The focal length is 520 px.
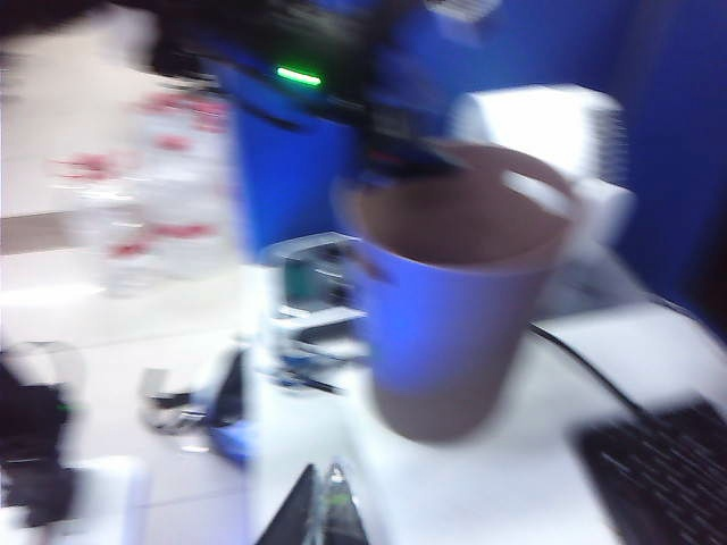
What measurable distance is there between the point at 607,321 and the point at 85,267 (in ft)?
6.712

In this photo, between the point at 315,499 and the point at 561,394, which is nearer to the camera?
the point at 315,499

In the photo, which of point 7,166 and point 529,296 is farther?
point 7,166

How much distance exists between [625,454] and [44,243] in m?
2.275

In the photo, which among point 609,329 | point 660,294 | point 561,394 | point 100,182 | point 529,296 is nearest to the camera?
point 529,296

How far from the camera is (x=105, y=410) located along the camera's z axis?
1.582m

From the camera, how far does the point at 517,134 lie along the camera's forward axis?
1.993 ft

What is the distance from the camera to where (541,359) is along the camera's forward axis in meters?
0.626

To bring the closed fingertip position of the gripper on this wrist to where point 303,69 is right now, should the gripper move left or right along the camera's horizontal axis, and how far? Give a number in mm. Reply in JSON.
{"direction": "left", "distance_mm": 30}

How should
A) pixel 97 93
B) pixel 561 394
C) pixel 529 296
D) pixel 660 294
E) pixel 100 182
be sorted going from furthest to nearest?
pixel 97 93, pixel 100 182, pixel 660 294, pixel 561 394, pixel 529 296

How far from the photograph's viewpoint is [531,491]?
1.648 ft

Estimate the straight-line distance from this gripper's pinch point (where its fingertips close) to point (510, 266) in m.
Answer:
0.295

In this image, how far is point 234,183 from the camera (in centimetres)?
75.2

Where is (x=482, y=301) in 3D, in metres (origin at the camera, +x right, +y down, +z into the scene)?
(0.083, 0.023, 0.382)

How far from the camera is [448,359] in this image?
434 millimetres

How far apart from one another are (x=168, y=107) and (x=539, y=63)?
1378 millimetres

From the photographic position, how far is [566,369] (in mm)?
614

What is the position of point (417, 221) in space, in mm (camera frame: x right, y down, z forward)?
(51, -53, 557)

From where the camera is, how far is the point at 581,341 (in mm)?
645

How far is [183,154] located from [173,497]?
1.124 metres

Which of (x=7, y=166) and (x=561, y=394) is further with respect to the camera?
(x=7, y=166)

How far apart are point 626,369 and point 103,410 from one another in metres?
1.509

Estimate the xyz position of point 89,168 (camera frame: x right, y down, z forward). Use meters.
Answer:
(-1.011, -0.368, 1.870)

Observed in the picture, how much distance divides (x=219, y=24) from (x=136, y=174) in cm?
174.0

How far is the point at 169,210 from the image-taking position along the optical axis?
1.881 m

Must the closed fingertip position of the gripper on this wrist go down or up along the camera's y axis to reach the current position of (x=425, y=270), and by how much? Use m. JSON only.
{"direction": "up", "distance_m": 0.037}

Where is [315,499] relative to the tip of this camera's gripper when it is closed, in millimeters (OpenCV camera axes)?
(0, 0, -11)
